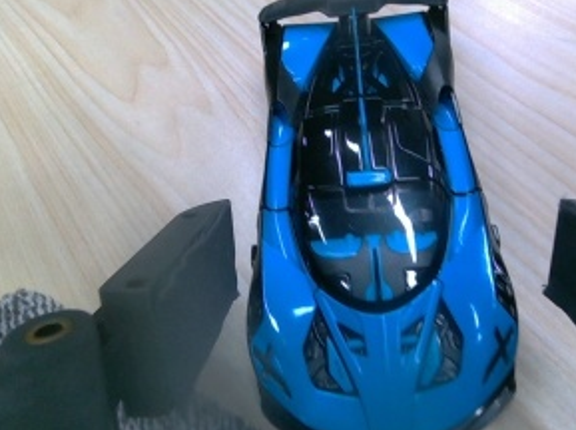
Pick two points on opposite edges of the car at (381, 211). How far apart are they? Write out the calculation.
True size ≈ 6.4 cm
Endpoints: (260, 211), (487, 211)
Size in pixels = 487 − 260 = 227 px
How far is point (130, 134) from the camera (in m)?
0.175
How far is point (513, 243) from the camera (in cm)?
13.8
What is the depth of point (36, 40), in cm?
21.3
